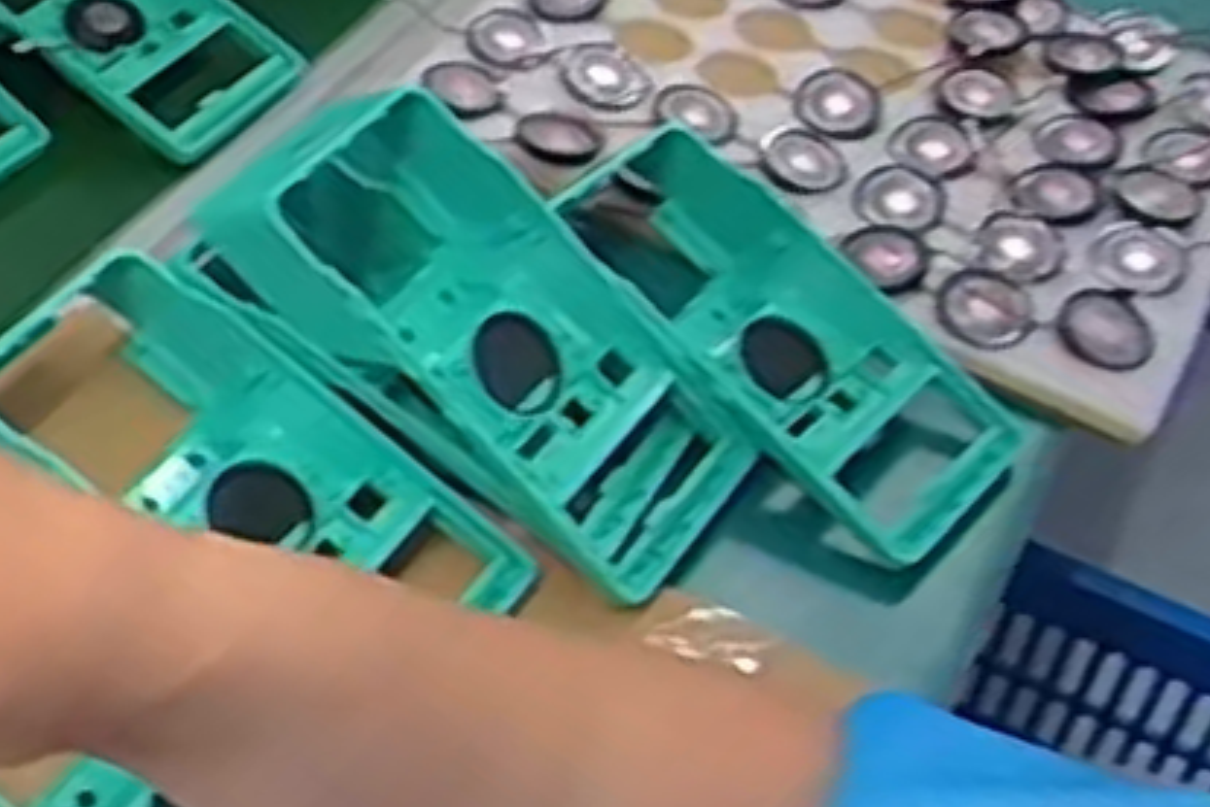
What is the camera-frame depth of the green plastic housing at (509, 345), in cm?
57.4
